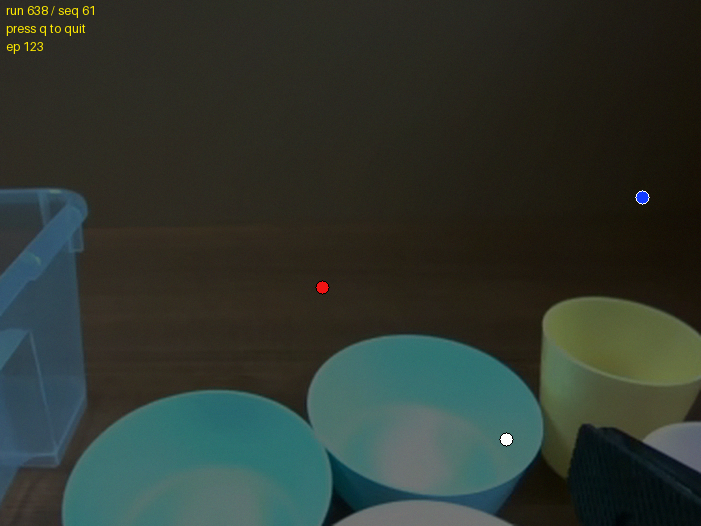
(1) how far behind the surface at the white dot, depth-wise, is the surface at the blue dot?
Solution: roughly 13.6 inches
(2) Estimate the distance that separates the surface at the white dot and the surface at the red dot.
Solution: roughly 8.9 inches
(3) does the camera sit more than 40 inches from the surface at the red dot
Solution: nope
